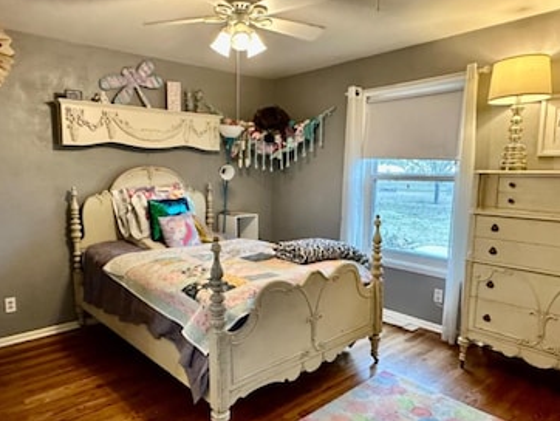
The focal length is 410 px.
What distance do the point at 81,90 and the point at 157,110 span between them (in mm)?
653

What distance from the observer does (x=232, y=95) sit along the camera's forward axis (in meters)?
4.40

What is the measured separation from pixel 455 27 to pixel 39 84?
3138mm

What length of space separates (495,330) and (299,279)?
4.72ft

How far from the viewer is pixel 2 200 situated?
9.68 ft

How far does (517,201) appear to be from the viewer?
2.84 meters

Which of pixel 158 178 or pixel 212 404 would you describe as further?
pixel 158 178

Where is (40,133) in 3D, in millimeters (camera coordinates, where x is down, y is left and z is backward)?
(-601, 1893, -3109)

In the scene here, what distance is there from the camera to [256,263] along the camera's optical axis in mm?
2817

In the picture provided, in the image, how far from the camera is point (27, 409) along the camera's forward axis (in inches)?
88.7

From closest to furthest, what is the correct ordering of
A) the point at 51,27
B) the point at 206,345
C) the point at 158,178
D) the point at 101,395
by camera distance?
1. the point at 206,345
2. the point at 101,395
3. the point at 51,27
4. the point at 158,178

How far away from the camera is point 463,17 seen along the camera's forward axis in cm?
294

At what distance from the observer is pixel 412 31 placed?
3.20 metres

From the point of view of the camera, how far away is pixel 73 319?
3402 mm

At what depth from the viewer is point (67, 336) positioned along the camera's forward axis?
3.25 metres

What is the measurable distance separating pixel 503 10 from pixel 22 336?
417cm

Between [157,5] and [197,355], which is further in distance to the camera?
[157,5]

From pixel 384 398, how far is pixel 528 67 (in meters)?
2.23

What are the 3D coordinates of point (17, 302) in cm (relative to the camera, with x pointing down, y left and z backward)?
(73, 208, -308)

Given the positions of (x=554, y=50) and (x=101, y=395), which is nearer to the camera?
(x=101, y=395)

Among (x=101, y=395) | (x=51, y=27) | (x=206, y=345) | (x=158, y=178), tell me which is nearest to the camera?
(x=206, y=345)

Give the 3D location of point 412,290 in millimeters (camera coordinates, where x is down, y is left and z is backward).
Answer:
(705, -1138, -3762)

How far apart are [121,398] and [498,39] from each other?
3.49 meters
